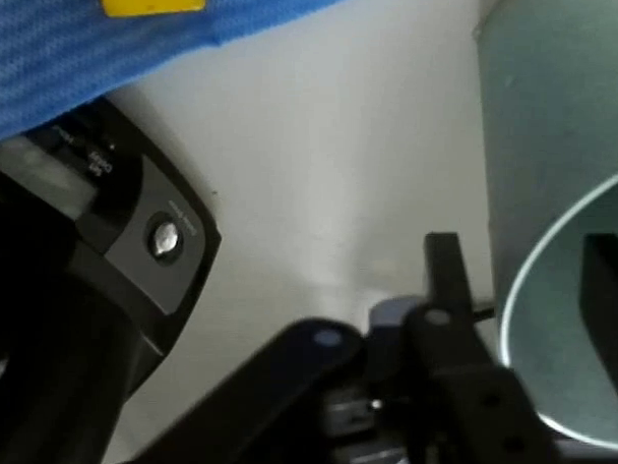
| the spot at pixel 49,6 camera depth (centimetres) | 22.4 |
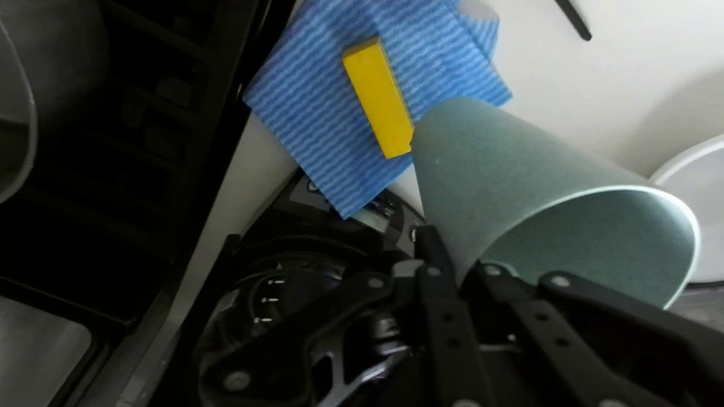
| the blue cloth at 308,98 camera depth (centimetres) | 32.0 |
